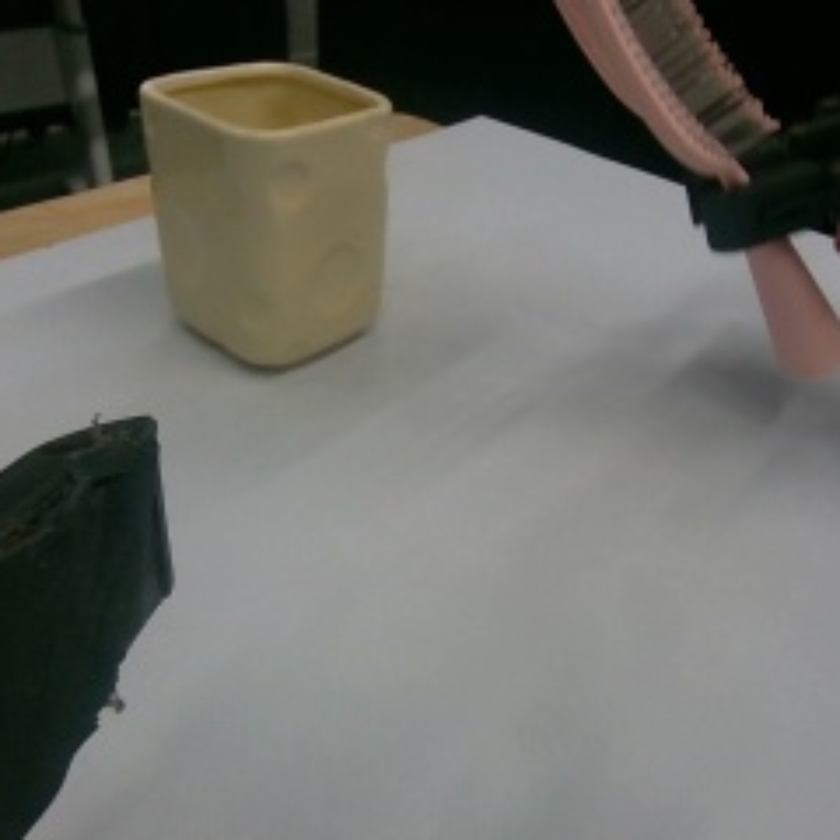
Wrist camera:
- Does a 15cm opening suffice to grasp the cup across its width?
- Yes
- How far off is the cup from whoever took this picture in centimeters?
- Roughly 30.4cm
- Longest side of the cup — how long in centimeters?
- Roughly 13.8cm
